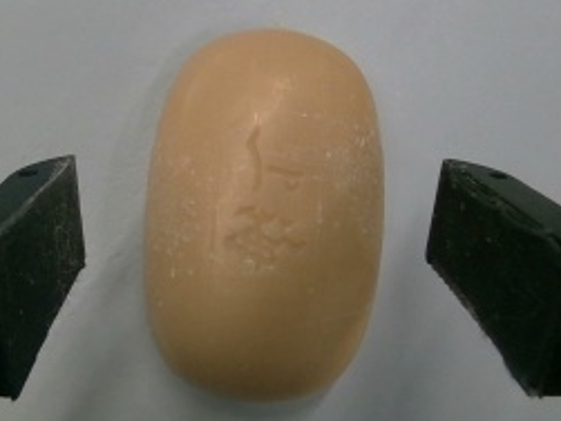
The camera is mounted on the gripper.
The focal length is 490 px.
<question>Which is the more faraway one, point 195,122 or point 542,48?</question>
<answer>point 542,48</answer>
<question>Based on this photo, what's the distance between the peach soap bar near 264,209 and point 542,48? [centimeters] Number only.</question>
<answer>10.5</answer>
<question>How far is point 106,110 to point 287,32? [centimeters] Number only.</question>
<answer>5.6</answer>
